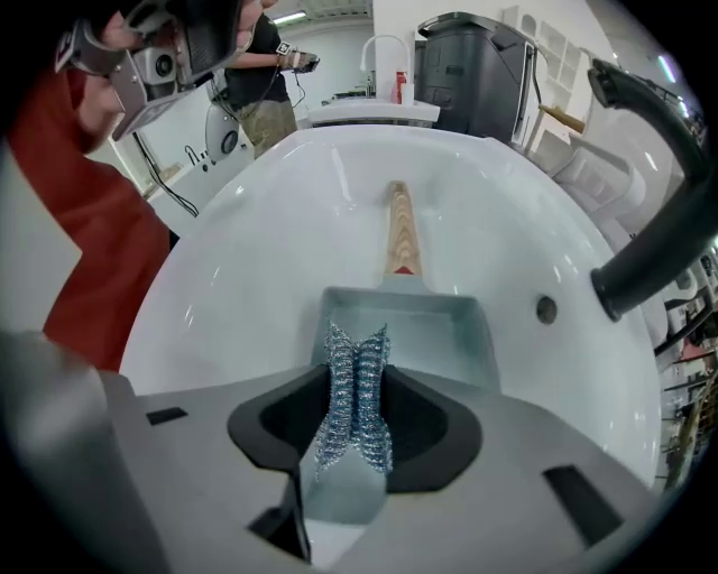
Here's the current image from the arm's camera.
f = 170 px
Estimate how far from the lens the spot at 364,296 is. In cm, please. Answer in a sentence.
The spot at 364,296 appears at a camera distance of 17 centimeters.
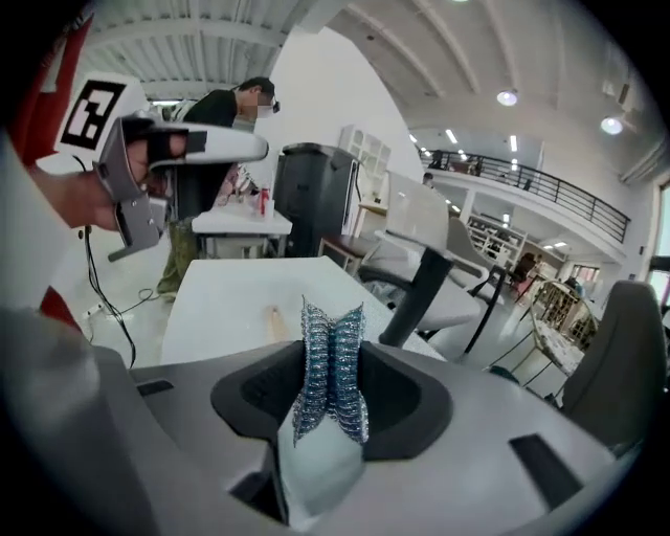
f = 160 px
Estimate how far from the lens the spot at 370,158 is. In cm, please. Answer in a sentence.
The spot at 370,158 appears at a camera distance of 235 centimeters.
